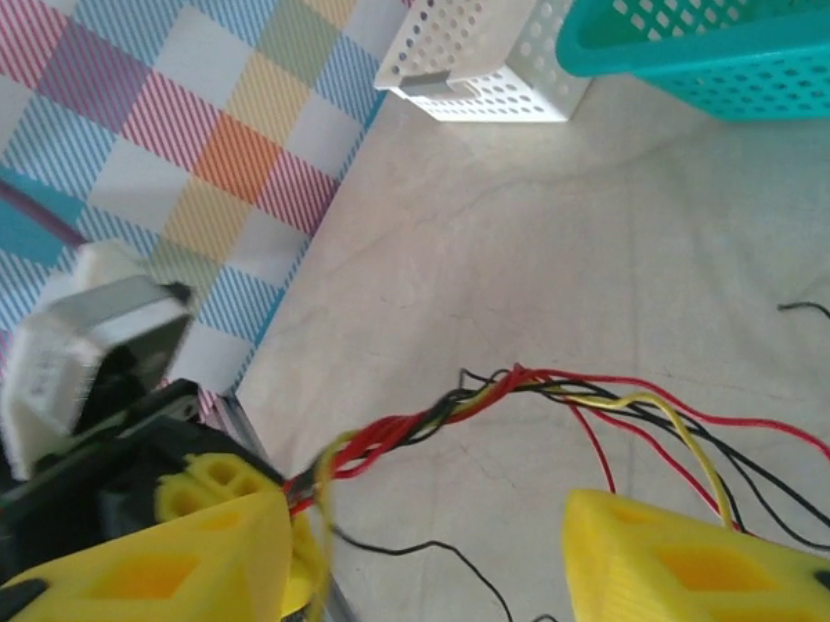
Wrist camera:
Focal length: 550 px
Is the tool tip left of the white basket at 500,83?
Yes.

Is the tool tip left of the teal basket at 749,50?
Yes.

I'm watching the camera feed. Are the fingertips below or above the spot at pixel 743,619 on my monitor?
Above.

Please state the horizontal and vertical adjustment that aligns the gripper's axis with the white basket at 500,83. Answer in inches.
right 2.3; up 1.9

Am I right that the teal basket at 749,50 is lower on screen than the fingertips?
No.

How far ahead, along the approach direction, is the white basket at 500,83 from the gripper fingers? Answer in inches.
14.2

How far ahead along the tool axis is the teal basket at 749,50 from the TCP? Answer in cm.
15.1

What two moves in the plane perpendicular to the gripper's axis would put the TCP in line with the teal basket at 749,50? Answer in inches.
right 4.7; up 2.8

